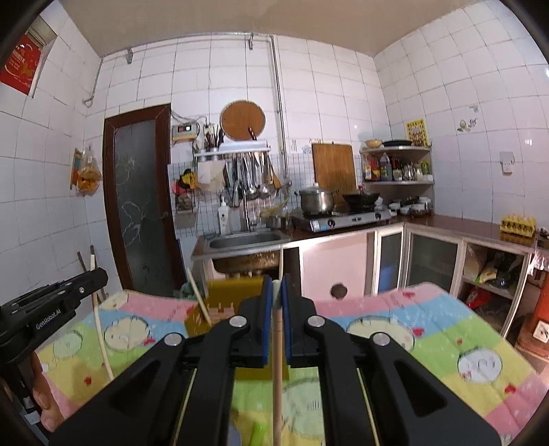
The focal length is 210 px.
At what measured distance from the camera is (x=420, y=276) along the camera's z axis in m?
1.33

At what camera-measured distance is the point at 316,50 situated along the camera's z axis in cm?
164.6

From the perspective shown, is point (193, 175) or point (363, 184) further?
point (363, 184)

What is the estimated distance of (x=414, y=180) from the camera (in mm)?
1591

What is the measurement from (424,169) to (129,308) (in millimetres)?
2292

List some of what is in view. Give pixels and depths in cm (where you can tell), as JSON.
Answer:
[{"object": "stove", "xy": [342, 217], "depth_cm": 136.0}, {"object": "sink", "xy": [246, 240]}]

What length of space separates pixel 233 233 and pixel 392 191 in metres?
1.68

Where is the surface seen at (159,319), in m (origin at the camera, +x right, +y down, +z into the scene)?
(-0.308, 0.251, 0.459)

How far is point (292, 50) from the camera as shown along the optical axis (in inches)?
62.26

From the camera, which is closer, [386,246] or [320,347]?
[320,347]

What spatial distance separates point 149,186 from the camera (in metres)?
1.46

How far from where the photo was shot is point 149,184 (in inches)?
57.49

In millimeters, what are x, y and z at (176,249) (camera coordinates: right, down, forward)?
(-799, 197, 1577)

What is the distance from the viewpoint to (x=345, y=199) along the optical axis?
1609 mm

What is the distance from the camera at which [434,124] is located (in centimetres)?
141.2

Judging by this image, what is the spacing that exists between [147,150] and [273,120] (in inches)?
42.68

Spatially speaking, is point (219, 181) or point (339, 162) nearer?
point (219, 181)

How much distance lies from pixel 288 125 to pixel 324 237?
104.3cm
